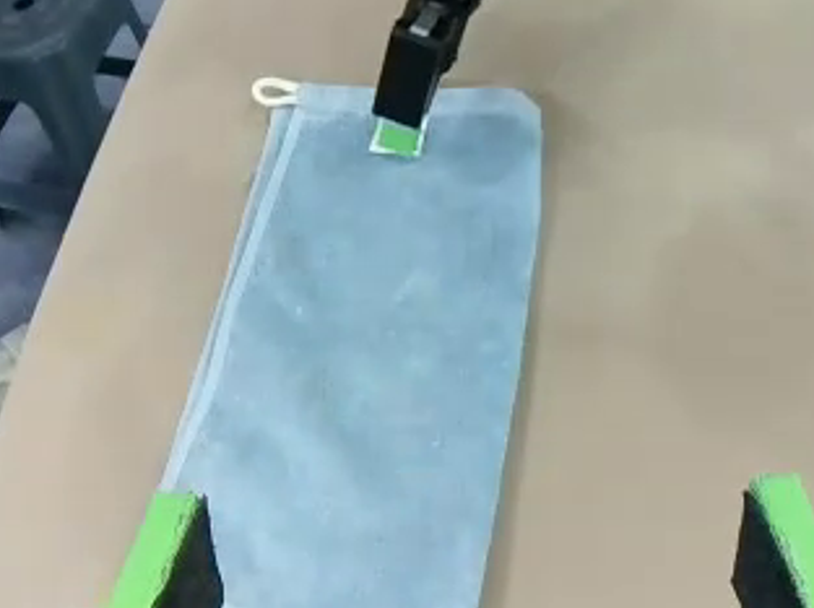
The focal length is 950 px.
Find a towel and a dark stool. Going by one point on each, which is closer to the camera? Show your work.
Towel: pixel (341, 435), depth ≈ 47.1 cm
Dark stool: pixel (37, 19), depth ≈ 130.5 cm
Comparison: 47.1 < 130.5
Closer to the camera: towel
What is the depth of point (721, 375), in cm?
50.1
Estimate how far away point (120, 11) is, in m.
1.422
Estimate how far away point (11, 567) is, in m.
0.420
